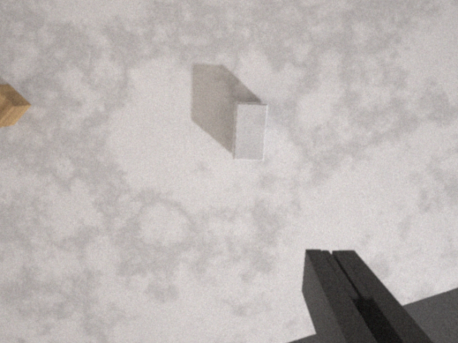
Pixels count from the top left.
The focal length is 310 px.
**If I want the fingers aimed exactly at the cube at pixel (1, 105), how do I shift them without going forward? Answer in inches. Count right and down as positive.**
[-9.6, -1.4]

**Which is nearer the gripper, the spot at pixel (312, 123) or the block at pixel (249, 130)?**
block at pixel (249, 130)

**The spot at pixel (191, 234) within 20 inches of the fingers' ends? (yes/no)**
yes

**Please tell me the depth of the cube at pixel (1, 105) as seen from the camera. Answer in inches.**
11.9

